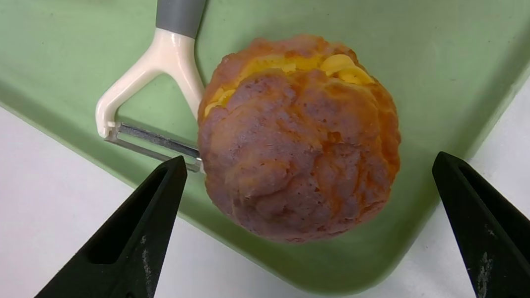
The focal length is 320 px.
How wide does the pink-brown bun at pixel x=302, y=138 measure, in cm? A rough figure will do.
7 centimetres

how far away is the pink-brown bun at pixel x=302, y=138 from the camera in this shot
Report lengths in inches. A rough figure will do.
4 inches

